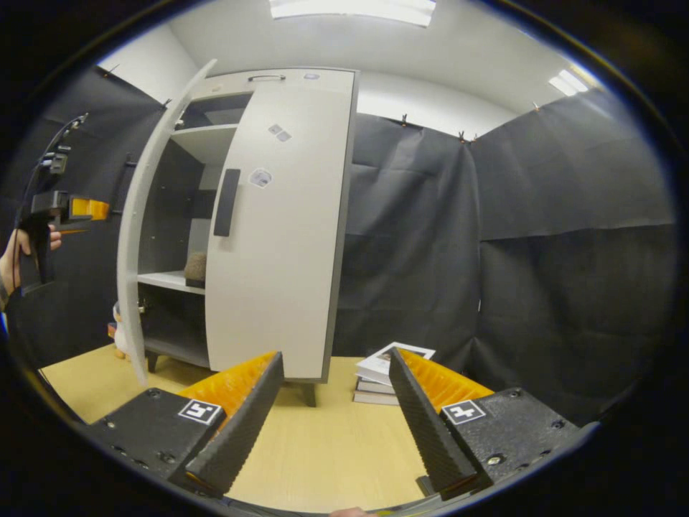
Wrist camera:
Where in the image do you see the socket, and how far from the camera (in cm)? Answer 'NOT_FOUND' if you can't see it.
NOT_FOUND
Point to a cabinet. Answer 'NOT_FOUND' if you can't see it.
column 275, row 222
